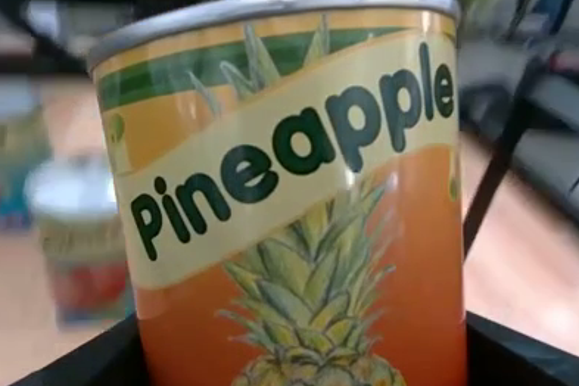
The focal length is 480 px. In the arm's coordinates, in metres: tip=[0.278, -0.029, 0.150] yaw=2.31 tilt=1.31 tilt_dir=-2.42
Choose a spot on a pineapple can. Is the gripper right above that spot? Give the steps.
Pineapple can: pixel (304, 258)
Spot straight below the gripper: (310, 328)
Gap right in the picture ≈ -0.007 m
Gap up in the picture ≈ -0.022 m (measured parallel to the ground, though from here the point appears above the landing spot)
Picture right, in the arm's axes = (cos(yaw), sin(yaw)) = (cos(2.31), sin(2.31)) = (-0.674, 0.739)
Picture up, in the arm's axes = (-sin(yaw), cos(yaw)) = (-0.739, -0.674)
Move = gap right × picture right + gap up × picture up = -0.007 × (-0.674, 0.739) + (-0.022) × (-0.739, -0.674) = (0.021, 0.010) m
Goal = tip + move = (0.278, -0.029) + (0.021, 0.010) = (0.299, -0.019) m
Distance to move = √(0.021² + 0.010²) = 0.023 m
Lined up (within 0.02 m)? 0.023 ≥ 0.02, so no
